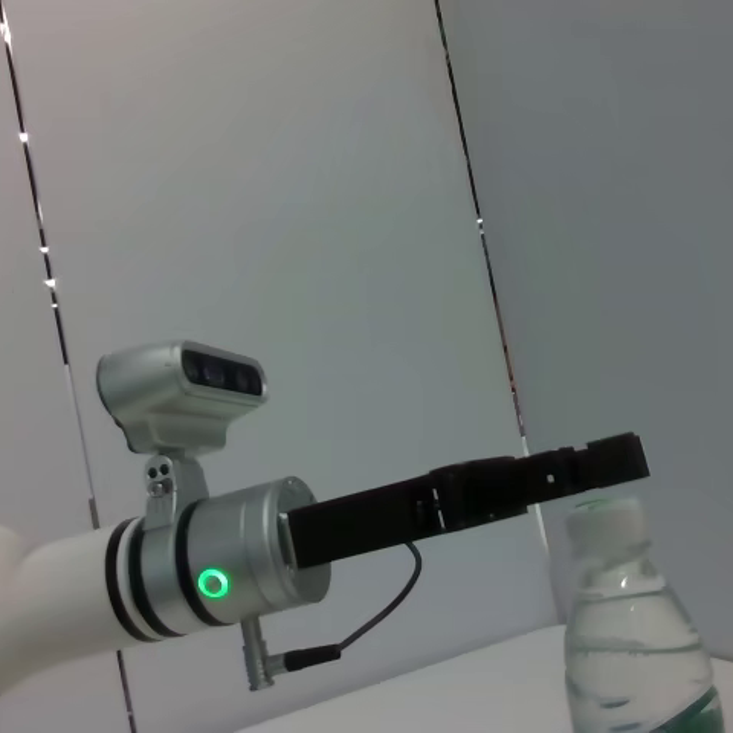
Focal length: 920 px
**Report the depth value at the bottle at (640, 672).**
About 0.365 m.

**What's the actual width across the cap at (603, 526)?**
About 0.022 m.

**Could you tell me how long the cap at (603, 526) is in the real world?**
About 0.032 m.

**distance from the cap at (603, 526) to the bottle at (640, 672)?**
About 0.058 m.

